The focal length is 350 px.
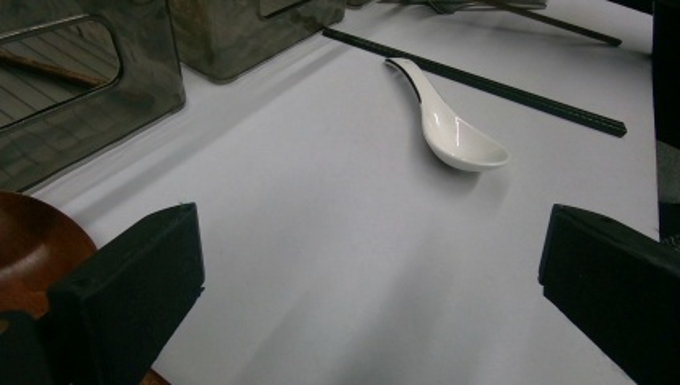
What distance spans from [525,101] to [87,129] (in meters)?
0.28

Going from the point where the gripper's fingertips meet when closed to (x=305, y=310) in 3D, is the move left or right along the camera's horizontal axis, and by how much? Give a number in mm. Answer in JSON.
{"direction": "left", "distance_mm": 24}

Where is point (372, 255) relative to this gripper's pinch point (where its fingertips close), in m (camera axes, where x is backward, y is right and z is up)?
(-0.048, 0.006, -0.022)

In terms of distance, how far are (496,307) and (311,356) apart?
8.5 cm

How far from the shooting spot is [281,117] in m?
0.21

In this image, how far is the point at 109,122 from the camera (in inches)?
6.62

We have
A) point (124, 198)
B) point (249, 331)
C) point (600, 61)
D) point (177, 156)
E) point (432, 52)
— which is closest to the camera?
point (249, 331)

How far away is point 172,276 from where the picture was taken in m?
0.07

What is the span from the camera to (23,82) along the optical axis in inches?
7.70

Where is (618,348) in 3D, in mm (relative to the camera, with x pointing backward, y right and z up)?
(-68, 55, -31)

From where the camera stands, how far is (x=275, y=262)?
0.15 m

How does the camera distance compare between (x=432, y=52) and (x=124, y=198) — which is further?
(x=432, y=52)

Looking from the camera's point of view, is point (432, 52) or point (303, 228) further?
point (432, 52)

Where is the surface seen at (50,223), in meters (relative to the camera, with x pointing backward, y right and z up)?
(-0.137, -0.115, -0.012)

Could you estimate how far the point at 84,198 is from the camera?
0.514ft

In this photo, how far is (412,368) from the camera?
133 mm

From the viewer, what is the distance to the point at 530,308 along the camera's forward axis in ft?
0.51

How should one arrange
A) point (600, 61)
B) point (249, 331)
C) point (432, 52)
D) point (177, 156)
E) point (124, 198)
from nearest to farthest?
point (249, 331)
point (124, 198)
point (177, 156)
point (432, 52)
point (600, 61)

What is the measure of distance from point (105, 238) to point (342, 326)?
4.18 inches

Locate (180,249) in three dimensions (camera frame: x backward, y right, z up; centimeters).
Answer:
(-7.4, -3.4, -1.2)

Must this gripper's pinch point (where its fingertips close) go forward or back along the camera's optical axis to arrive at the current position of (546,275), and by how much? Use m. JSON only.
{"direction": "back", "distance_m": 0.030}

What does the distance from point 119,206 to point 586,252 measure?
174 millimetres

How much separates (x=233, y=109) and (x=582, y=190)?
220 mm

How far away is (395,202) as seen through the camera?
0.603 ft

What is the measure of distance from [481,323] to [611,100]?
0.845ft

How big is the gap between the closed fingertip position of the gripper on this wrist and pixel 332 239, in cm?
5.4

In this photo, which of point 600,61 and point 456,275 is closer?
point 456,275
